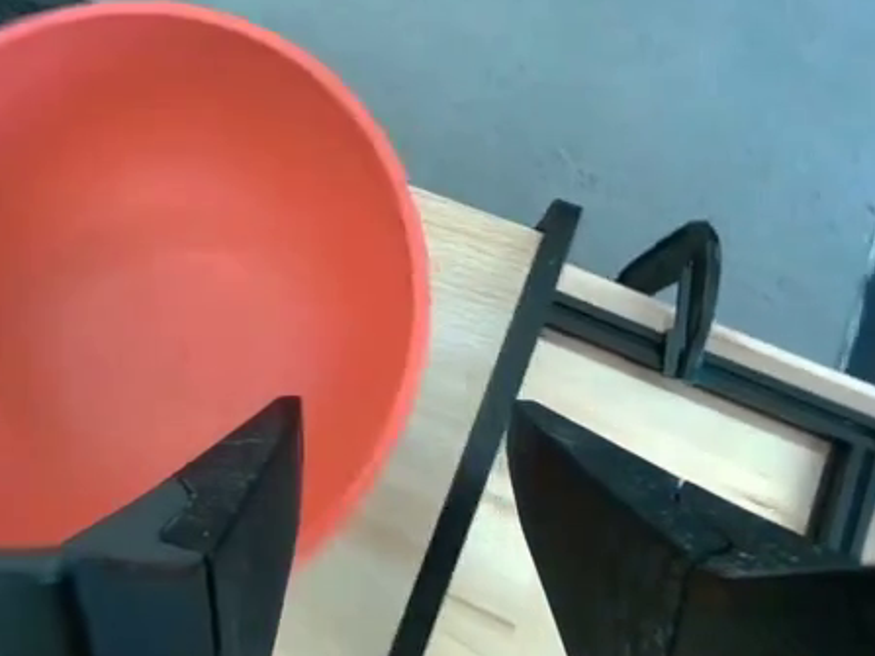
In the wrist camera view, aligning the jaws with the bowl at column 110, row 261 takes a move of 87 millimeters left and 2 millimeters up.
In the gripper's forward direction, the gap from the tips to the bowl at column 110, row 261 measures 98 millimeters.
